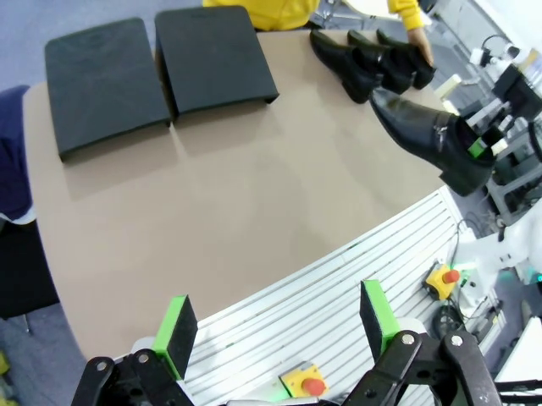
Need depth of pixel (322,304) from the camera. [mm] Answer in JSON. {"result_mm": 696}
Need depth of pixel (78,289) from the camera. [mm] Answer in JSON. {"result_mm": 423}
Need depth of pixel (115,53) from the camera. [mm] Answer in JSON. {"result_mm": 479}
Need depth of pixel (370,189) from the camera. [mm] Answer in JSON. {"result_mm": 682}
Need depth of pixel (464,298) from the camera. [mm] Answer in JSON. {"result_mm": 817}
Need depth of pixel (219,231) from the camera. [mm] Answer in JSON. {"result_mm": 538}
